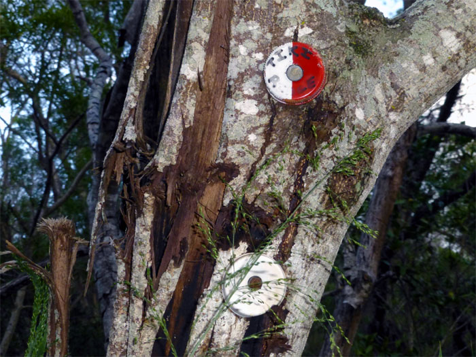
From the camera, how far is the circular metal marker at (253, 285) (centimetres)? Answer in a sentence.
The camera sees the circular metal marker at (253, 285) at a depth of 71.9 centimetres.
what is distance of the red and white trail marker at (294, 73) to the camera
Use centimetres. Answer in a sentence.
Looking through the camera, the red and white trail marker at (294, 73) is about 74.8 centimetres away.
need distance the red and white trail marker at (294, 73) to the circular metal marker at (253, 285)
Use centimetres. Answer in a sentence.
From the red and white trail marker at (294, 73) to the circular metal marker at (253, 285) it is 23.6 centimetres.
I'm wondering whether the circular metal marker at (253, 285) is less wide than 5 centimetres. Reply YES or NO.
NO
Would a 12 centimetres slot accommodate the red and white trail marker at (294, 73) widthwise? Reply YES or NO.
YES
